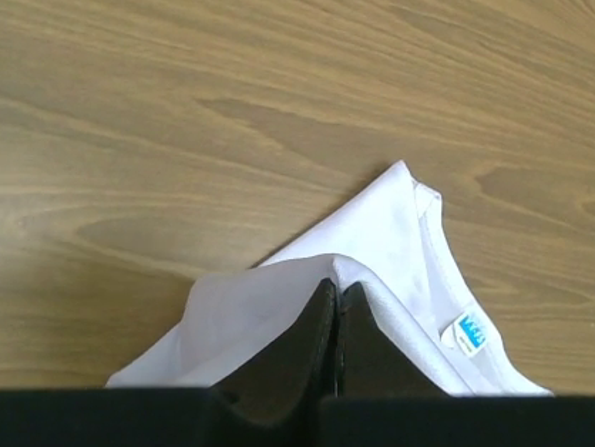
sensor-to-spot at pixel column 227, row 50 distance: 12 inches
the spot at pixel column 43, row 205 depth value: 11 inches
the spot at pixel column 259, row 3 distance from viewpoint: 12 inches
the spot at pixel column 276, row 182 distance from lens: 12 inches
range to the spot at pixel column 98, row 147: 11 inches
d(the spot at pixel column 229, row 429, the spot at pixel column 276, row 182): 11 inches
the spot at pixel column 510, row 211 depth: 15 inches
